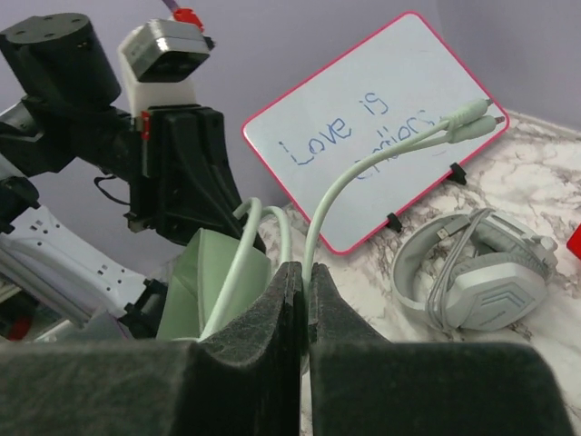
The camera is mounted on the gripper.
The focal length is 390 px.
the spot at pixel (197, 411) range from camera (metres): 0.04
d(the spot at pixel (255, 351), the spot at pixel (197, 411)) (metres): 0.03
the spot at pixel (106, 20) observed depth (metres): 0.71
